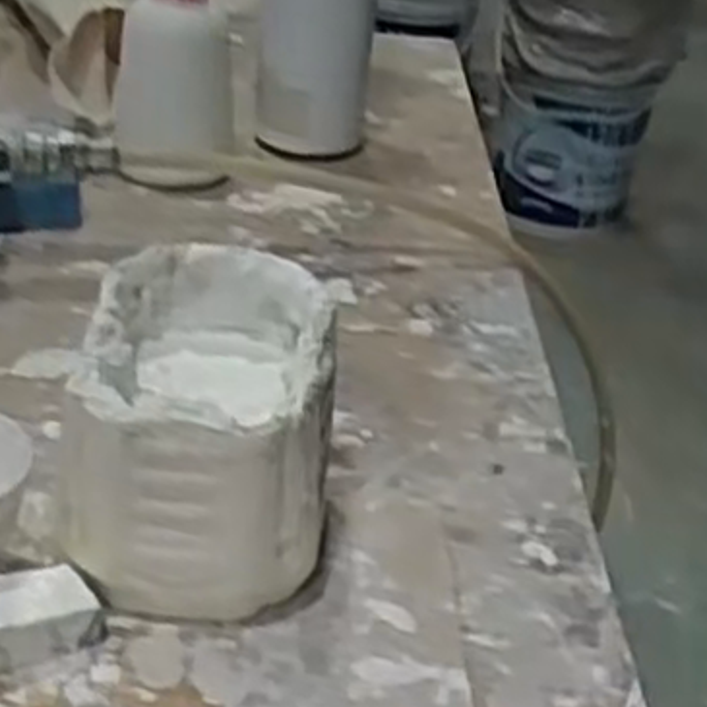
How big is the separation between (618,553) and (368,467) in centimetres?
133.2

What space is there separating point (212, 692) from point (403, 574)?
3.57 inches

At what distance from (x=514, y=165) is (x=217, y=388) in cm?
241.8

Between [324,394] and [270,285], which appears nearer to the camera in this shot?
[324,394]

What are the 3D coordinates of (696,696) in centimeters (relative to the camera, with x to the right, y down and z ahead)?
(40.3, 40.2, 163.9)

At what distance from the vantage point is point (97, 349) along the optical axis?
446 millimetres

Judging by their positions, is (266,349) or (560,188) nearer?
(266,349)

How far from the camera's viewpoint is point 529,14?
9.010ft

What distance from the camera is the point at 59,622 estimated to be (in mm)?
427

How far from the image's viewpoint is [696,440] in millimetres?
2018

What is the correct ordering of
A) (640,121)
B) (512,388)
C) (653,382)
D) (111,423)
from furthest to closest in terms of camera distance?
(640,121), (653,382), (512,388), (111,423)

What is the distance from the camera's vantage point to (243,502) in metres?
0.42

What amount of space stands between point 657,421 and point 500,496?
1.54 metres

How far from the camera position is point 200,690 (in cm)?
43.2

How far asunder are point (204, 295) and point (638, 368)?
1.77 m

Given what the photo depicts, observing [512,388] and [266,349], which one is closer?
[266,349]

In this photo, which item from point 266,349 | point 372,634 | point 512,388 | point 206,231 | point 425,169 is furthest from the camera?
point 425,169

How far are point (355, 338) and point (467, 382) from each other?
0.198ft

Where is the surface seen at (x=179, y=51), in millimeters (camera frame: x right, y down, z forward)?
(-94, -161, 770)

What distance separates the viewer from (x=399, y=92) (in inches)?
37.46

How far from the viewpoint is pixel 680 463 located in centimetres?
196.7

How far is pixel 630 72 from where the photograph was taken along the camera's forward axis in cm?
264.8

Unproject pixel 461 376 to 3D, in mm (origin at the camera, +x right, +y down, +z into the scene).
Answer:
(48, 11, 630)
